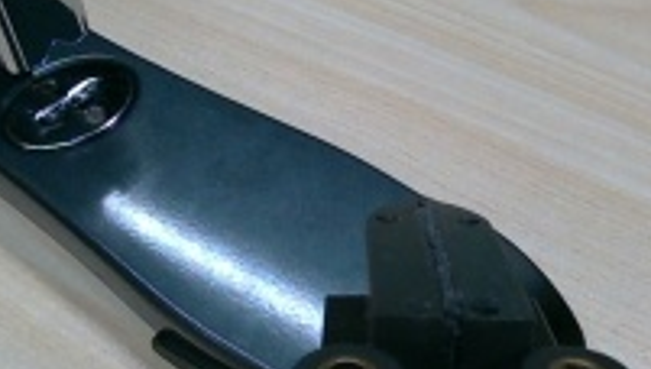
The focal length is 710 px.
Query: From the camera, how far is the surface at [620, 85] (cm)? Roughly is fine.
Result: Approximately 17 centimetres
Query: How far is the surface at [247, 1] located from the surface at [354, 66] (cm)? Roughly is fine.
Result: Approximately 4 centimetres
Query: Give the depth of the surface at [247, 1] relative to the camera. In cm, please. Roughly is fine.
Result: Approximately 20 centimetres
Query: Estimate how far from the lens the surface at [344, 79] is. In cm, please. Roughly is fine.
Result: Approximately 17 centimetres
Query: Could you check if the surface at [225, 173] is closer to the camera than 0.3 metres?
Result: Yes
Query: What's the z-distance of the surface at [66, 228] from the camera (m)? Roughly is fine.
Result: Approximately 0.13 metres
